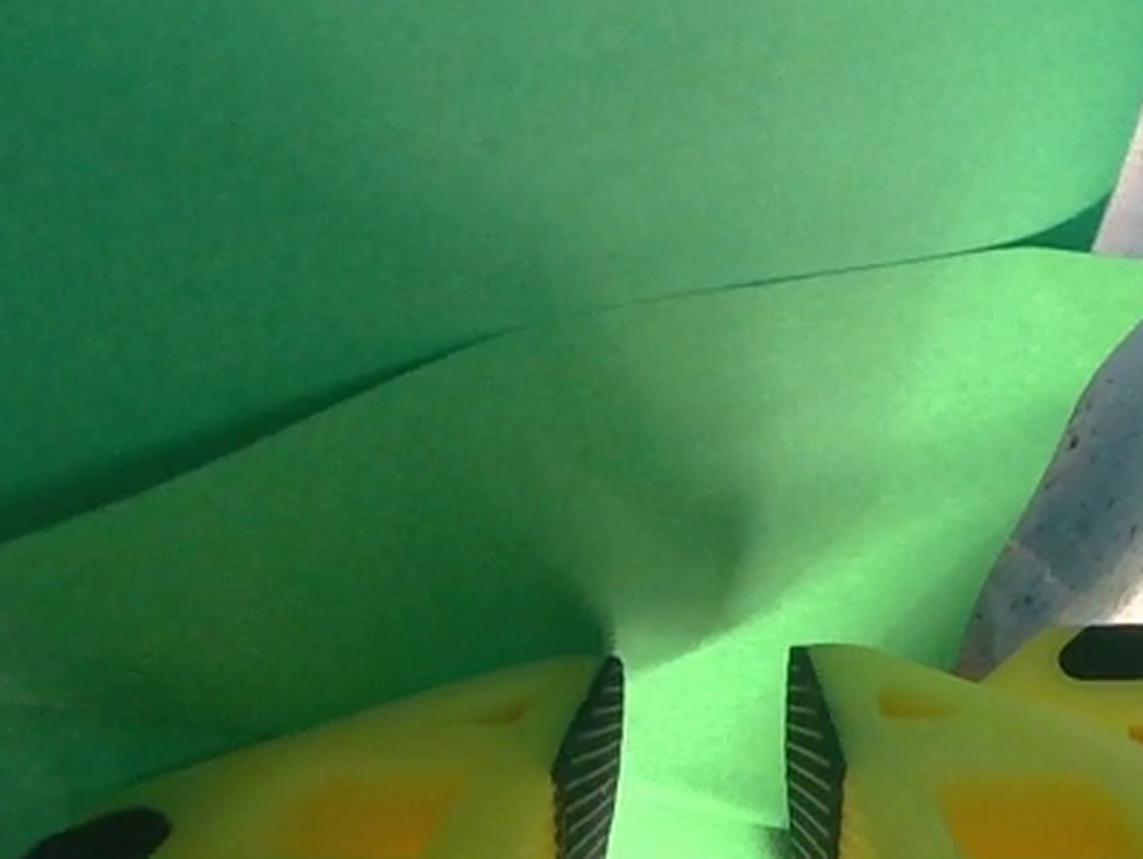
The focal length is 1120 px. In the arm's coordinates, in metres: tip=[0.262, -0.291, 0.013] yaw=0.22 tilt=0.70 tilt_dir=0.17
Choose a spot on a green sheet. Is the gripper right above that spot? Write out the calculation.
Green sheet: at (713, 481)
Going straight down, the gripper lands at: (654, 659)
Gap right in the image ≈ 0.007 m
Gap up in the image ≈ 0.016 m
Image right, in the arm's axes = (cos(yaw), sin(yaw)) = (cos(0.22), sin(0.22)) = (0.976, 0.218)
Image up, in the arm's axes = (-sin(yaw), cos(yaw)) = (-0.218, 0.976)
Move = gap right × image right + gap up × image up = 0.007 × (0.976, 0.218) + 0.016 × (-0.218, 0.976) = (0.003, 0.017) m
Goal = tip + move = (0.262, -0.291) + (0.003, 0.017) = (0.265, -0.274) m
Length of the move = √(0.003² + 0.017²) = 0.017 m
Lined up (within 0.02 m)? 0.017 < 0.02, so yes
